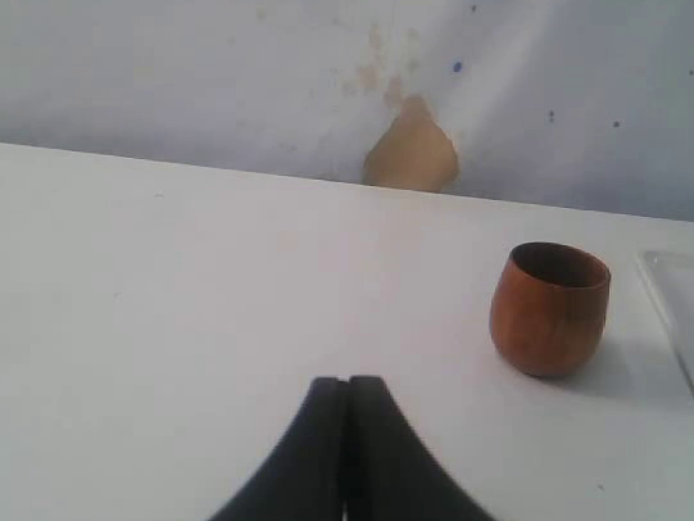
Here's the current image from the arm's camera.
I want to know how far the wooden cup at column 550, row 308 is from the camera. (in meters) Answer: About 0.338 meters
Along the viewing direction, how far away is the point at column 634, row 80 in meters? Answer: About 0.564 meters
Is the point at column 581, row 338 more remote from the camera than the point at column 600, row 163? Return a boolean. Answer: False
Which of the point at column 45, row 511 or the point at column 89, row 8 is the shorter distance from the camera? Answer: The point at column 45, row 511
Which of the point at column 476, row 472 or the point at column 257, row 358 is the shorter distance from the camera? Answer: The point at column 476, row 472
